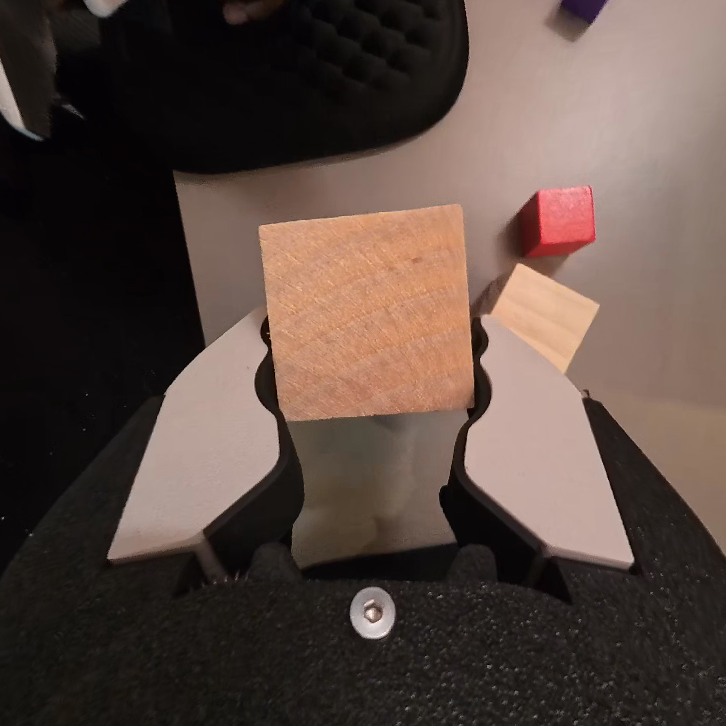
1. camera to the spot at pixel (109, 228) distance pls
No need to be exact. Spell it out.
eight inches
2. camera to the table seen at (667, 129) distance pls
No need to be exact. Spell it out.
seven inches
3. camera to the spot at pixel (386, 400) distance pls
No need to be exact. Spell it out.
four inches
